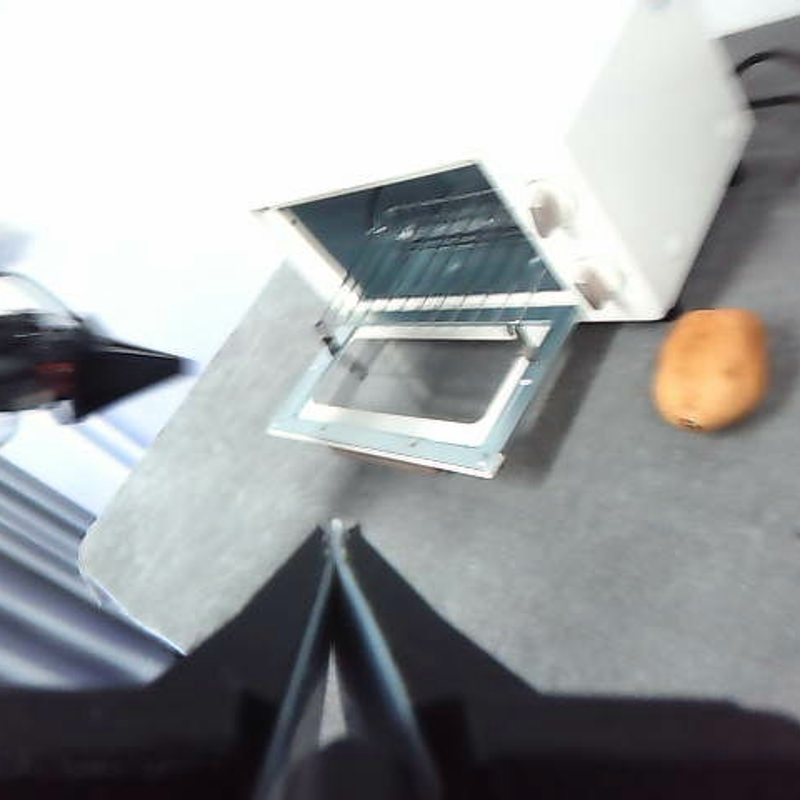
### If the camera turned away from the oven at pixel (629, 150) by mistake, from which edge of the view would the oven at pixel (629, 150) leave, right or left?
(1) right
(2) left
(1)

### If the gripper ignored the item closer to the image's bottom edge, which of the potato at pixel (710, 369) or the oven at pixel (629, 150) would it pick?
(1) the oven
(2) the potato
(1)

### With y measured downward from the top of the image, whose center has the higher y number, the potato at pixel (710, 369) or the oven at pixel (629, 150)?
(1) the oven
(2) the potato
(2)

### Suppose the planner mirrors the frame horizontally. Which side, right or left, holds the potato at pixel (710, 369)?
(1) right
(2) left
(2)

